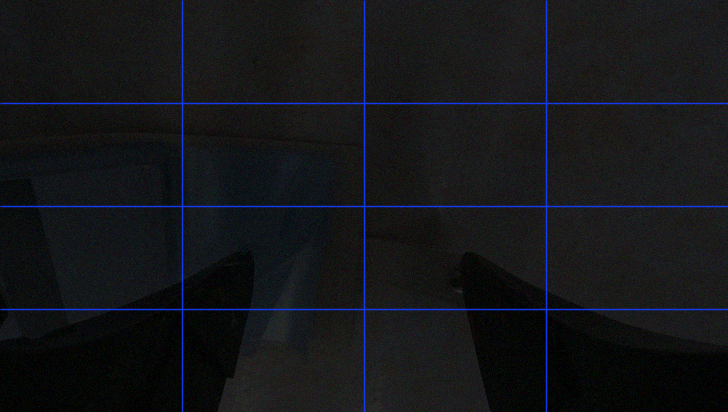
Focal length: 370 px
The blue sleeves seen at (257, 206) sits 47 mm from the gripper's fingertips.
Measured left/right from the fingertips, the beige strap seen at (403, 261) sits 23 mm to the right.
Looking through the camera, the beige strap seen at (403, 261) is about 175 mm away.
